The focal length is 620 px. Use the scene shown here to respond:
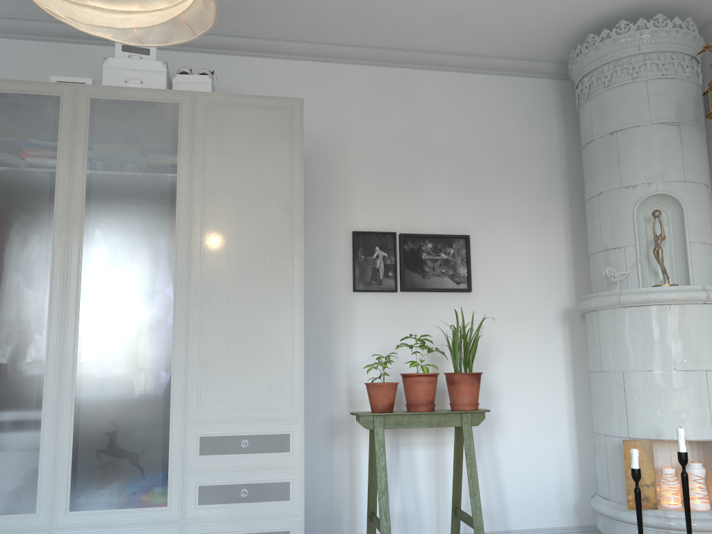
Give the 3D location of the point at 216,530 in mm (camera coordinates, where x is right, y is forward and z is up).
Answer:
(-549, 2427, -994)

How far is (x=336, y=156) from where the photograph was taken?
352 centimetres

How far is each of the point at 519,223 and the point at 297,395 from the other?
1.83 metres

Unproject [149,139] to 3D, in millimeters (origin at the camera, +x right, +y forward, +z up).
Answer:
(-1924, 5733, 1292)

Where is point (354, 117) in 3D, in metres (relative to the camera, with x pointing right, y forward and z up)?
(-0.01, 3.58, 0.94)

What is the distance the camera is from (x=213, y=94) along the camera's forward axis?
268cm

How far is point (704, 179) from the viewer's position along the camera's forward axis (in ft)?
10.2

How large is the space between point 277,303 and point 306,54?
1.67 m

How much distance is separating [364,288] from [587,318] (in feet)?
3.95

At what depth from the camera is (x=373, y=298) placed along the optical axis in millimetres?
3440

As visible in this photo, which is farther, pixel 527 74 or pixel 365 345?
pixel 527 74

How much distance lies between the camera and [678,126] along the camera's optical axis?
3103 mm

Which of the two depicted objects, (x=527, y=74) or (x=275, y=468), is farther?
(x=527, y=74)

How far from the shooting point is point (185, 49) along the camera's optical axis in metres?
3.44

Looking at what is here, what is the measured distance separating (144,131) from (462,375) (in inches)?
162

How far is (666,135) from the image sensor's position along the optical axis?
3092 mm

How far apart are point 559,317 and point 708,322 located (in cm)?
85

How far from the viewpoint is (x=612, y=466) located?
3036 millimetres

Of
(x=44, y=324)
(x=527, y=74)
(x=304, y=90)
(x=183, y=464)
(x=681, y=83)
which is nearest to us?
(x=183, y=464)

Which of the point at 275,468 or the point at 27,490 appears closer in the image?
the point at 275,468

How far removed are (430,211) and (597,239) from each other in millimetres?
924

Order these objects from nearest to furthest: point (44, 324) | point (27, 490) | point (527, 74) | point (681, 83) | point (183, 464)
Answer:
point (183, 464) < point (681, 83) < point (527, 74) < point (27, 490) < point (44, 324)

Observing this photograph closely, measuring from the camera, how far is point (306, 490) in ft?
10.6
